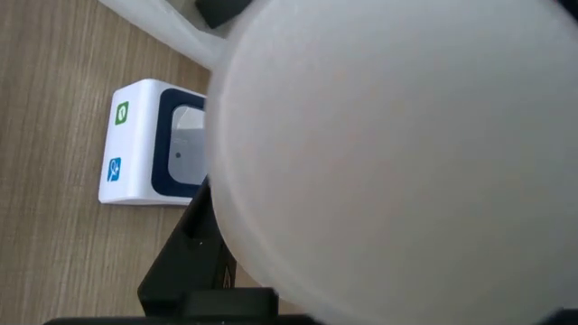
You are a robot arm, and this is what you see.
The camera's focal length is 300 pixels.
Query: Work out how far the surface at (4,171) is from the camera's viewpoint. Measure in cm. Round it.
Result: 17
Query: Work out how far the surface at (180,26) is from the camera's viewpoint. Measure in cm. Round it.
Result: 25
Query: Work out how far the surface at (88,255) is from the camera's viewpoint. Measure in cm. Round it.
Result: 20
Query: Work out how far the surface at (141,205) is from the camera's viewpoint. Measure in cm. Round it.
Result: 23
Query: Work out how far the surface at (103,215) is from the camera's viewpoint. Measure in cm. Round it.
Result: 21
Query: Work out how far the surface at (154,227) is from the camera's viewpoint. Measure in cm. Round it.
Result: 24
